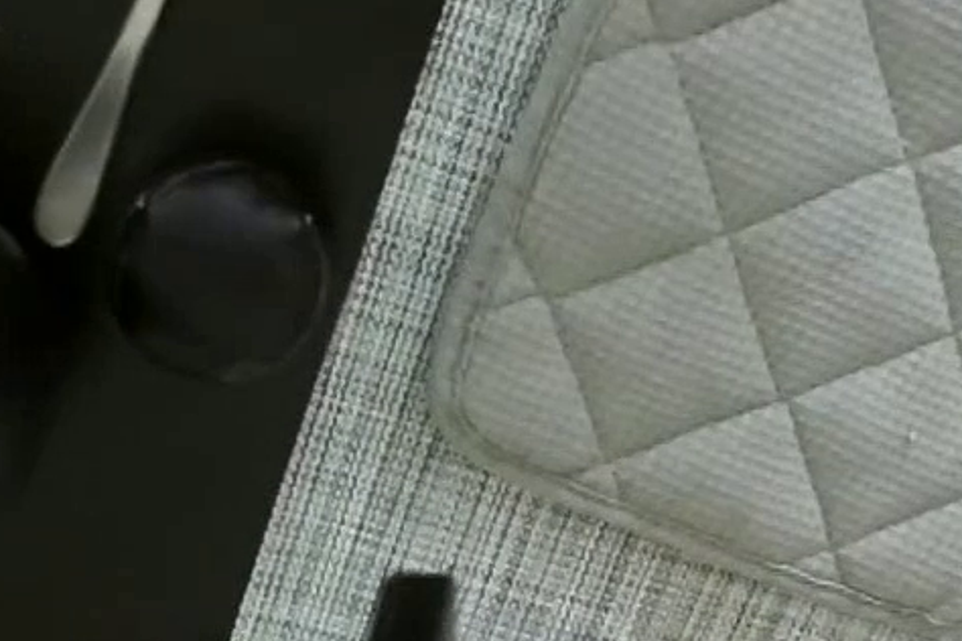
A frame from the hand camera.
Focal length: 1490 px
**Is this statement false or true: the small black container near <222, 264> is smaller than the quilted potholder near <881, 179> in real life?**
True.

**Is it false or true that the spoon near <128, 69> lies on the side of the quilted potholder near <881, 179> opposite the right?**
True.

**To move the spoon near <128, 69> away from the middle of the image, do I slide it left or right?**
Left.

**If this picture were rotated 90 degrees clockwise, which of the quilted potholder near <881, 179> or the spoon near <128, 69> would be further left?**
The quilted potholder.

